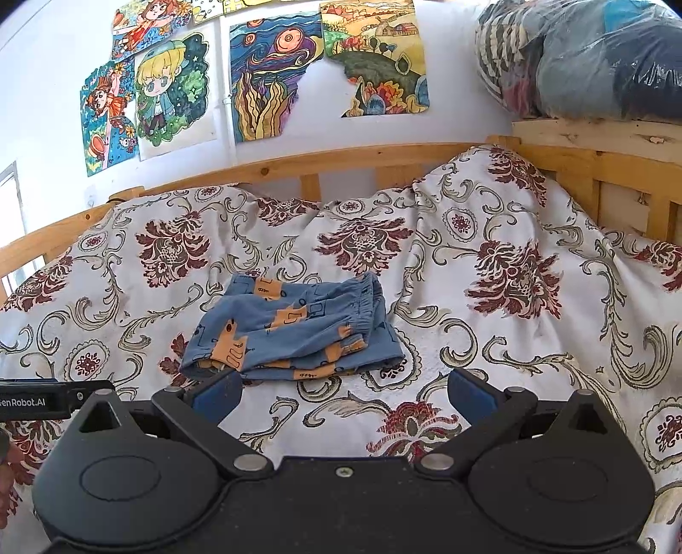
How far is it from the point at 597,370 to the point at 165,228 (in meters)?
0.703

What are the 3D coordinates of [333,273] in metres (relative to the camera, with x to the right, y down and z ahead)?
(-0.020, -0.032, 0.496)

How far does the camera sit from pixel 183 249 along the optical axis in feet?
1.779

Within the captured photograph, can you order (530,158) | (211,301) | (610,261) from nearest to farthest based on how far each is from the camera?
1. (610,261)
2. (211,301)
3. (530,158)

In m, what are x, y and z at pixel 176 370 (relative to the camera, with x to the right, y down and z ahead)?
(-0.201, 0.091, 0.332)

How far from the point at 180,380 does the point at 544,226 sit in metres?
0.583

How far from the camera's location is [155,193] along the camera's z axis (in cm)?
73.4

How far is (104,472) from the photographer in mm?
41

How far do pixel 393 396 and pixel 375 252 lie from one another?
0.962 ft

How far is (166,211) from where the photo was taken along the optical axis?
0.582m

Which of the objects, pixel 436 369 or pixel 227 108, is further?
pixel 227 108

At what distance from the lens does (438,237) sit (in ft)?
1.628

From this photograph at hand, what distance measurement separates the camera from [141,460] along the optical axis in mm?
48

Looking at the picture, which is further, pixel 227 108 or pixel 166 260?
pixel 227 108

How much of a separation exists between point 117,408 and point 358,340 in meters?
0.254

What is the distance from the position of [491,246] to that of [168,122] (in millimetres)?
888

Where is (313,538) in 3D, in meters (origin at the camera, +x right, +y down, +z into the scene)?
(-0.005, 0.037, 0.038)

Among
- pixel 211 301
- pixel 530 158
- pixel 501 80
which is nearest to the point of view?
pixel 211 301

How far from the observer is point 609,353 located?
230mm

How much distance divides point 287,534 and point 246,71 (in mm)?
940

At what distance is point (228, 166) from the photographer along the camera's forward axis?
2.574 ft

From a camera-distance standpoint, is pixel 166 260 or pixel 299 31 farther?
pixel 299 31

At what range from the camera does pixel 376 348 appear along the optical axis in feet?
1.006
